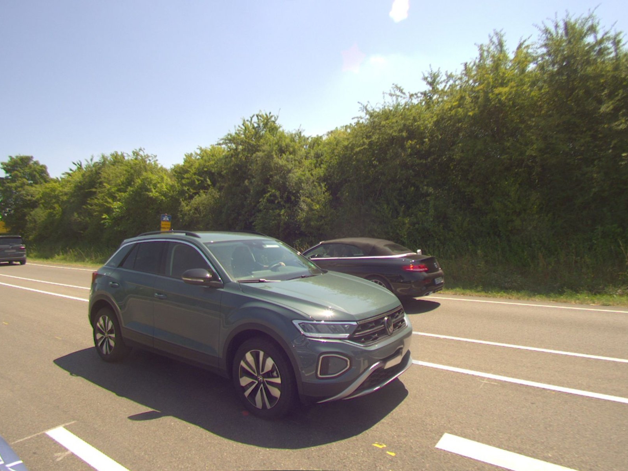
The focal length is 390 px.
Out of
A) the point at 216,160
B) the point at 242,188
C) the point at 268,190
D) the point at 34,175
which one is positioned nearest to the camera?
the point at 268,190

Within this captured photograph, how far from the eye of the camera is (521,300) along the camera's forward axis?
879 cm

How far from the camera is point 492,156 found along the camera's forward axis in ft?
43.9

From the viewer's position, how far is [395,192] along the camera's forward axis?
15004 mm

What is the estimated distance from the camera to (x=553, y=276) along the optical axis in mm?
10956

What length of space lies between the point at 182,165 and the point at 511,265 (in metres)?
18.9

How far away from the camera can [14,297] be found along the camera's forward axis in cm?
1013

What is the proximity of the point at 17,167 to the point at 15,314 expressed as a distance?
51934 mm

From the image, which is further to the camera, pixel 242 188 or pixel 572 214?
pixel 242 188

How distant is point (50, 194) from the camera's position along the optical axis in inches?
1589

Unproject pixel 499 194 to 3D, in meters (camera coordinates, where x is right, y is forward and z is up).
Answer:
(6.14, 13.39, 1.32)

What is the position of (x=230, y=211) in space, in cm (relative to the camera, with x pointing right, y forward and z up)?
(-429, 1978, 120)

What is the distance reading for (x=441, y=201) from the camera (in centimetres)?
1410

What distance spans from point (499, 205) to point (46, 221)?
140 ft

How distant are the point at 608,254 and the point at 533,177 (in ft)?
12.5

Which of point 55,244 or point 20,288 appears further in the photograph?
point 55,244

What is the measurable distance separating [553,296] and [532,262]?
12.4 feet

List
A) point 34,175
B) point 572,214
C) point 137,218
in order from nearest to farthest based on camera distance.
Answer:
1. point 572,214
2. point 137,218
3. point 34,175

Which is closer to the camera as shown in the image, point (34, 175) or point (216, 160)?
point (216, 160)

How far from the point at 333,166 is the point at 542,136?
25.9 ft

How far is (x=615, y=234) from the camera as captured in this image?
11.4m

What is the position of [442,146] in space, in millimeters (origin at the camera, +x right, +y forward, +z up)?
(4888, 15271, 3301)

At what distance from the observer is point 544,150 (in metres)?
13.2
